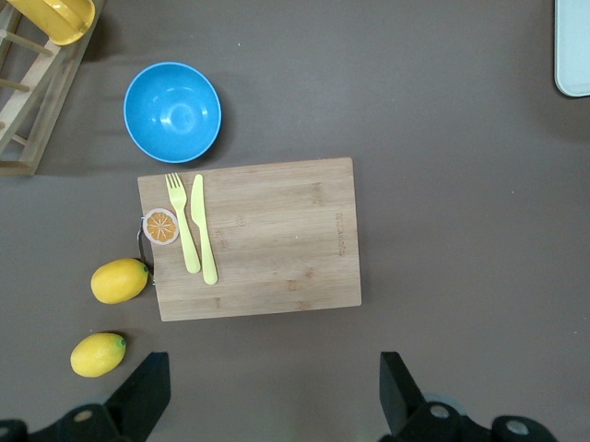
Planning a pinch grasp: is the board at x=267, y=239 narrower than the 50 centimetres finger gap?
Yes.
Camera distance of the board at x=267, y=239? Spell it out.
Fifty-six centimetres.
